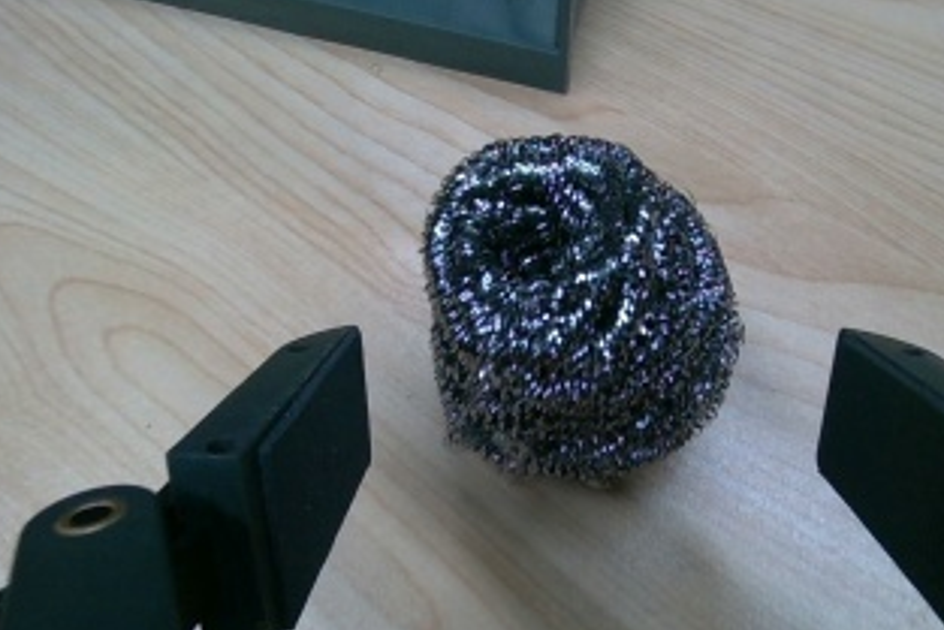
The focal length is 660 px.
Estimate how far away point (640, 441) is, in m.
0.11
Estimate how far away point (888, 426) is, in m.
0.09
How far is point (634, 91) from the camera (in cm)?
18.7
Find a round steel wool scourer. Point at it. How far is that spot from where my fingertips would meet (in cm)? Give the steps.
Where the fingertips would meet: at (593, 384), depth: about 11.2 cm
Round steel wool scourer: at (589, 324), depth: about 9.7 cm
Ahead = object depth - fingertip depth = 9.7 - 11.2 = -1.5 cm
Right of the fingertips: about -0.2 cm
Down from the fingertips: about -1.0 cm
Distance = sqrt(ahead^2 + right^2 + down^2) = sqrt((-1.5)^2 + (-0.2)^2 + (-1.0)^2) = 1.8 cm
